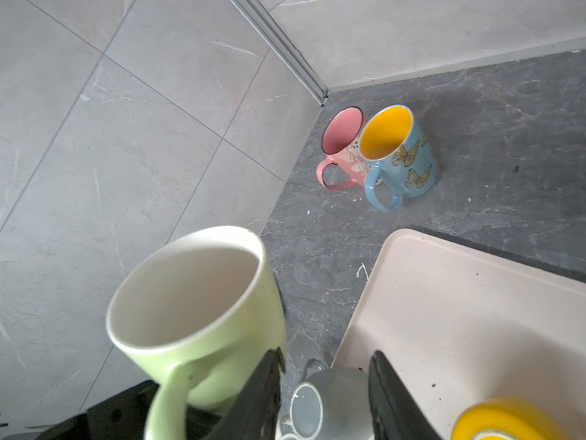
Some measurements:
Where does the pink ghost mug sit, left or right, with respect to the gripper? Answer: right
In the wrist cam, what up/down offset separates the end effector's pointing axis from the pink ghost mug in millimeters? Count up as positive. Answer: 10
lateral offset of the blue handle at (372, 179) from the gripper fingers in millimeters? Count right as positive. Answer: 72
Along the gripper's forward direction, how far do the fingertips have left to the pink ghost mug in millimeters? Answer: 403
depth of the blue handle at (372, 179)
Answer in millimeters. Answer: 347
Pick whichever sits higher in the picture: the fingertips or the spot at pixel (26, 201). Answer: the spot at pixel (26, 201)
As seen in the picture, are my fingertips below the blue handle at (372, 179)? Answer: yes
